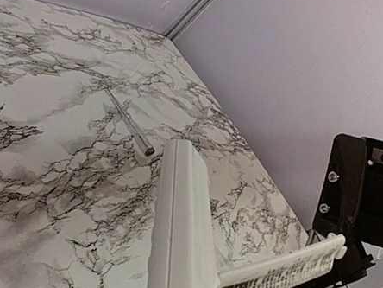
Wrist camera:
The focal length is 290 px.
**Question:** Tell me: the spot at (83, 269) or the thin grey rod near (128, 122), which is nearer the camera?
**Answer:** The spot at (83, 269).

**Question:** Tell me: the spot at (214, 161) or the spot at (203, 90), which is nearer the camera?
**Answer:** The spot at (214, 161).

**Question:** Tell me: the spot at (62, 20) or the spot at (108, 5), which is nearer the camera?
**Answer:** The spot at (62, 20).

